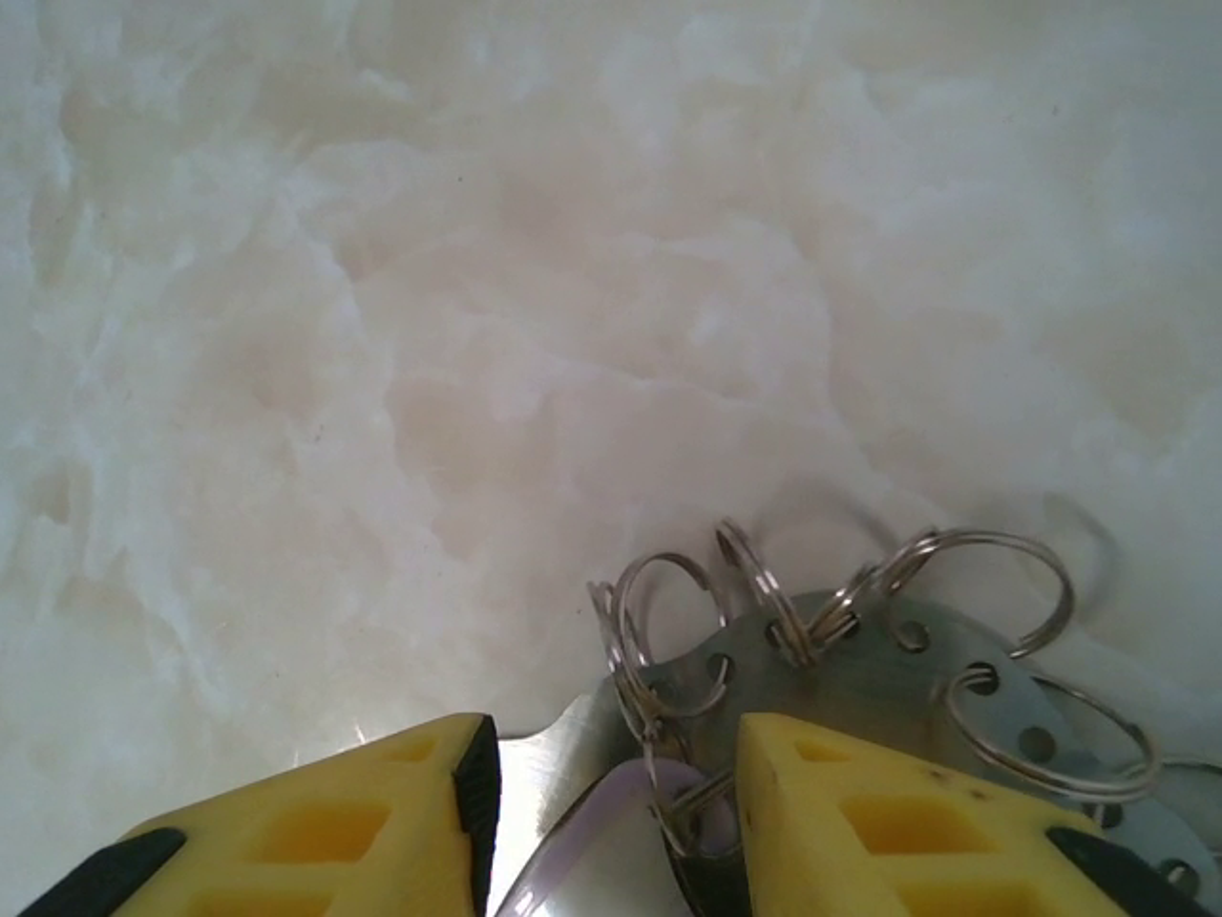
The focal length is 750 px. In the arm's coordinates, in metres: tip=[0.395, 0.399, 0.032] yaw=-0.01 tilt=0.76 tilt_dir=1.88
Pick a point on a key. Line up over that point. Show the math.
Key: at (602, 866)
Going straight down, the gripper lands at: (648, 739)
Offset right in the image ≈ -0.008 m
Offset up in the image ≈ -0.018 m
Image right, in the arm's axes = (cos(yaw), sin(yaw)) = (cos(-0.01), sin(-0.01)) = (1.000, -0.010)
Image up, in the arm's axes = (-sin(yaw), cos(yaw)) = (0.010, 1.000)
Move = offset right × image right + offset up × image up = -0.008 × (1.000, -0.010) + (-0.018) × (0.010, 1.000) = (-0.008, -0.018) m
Goal = tip + move = (0.395, 0.399) + (-0.008, -0.018) = (0.387, 0.381) m
Distance to move = √((-0.008)² + (-0.018)²) = 0.01970 m
Lined up to begin with (within 0.02 m)? 0.01970 < 0.02, so yes
